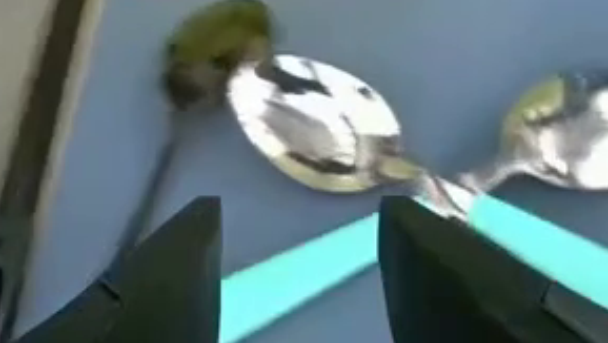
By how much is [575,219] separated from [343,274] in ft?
0.221

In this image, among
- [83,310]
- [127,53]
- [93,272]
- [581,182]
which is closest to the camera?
[83,310]

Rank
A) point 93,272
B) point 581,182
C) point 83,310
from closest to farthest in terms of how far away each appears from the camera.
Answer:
point 83,310, point 581,182, point 93,272

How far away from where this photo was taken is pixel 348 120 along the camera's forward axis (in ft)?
0.723

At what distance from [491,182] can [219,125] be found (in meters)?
0.093

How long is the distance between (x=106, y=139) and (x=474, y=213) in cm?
13.1

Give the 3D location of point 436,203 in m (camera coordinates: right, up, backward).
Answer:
(0.039, -0.009, -0.209)

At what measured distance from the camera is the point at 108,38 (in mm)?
267

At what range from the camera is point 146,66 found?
0.843 feet

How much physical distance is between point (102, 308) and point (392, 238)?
0.046 metres

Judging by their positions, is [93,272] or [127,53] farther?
[127,53]

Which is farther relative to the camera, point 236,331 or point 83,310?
point 236,331

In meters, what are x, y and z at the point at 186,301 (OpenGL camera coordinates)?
(-0.012, -0.014, -0.072)

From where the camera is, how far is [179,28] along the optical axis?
0.254m

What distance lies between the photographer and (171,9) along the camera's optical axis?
0.874 ft

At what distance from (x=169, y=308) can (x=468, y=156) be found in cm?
16.0

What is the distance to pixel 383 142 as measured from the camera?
22.0 centimetres

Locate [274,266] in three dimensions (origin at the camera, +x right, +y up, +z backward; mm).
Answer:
(-9, -28, -206)

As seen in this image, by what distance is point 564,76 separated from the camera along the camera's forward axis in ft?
0.713

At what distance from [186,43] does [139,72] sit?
0.023 m

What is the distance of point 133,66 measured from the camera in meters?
0.258

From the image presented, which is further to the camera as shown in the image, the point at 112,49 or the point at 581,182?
the point at 112,49

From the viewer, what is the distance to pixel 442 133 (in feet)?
0.722
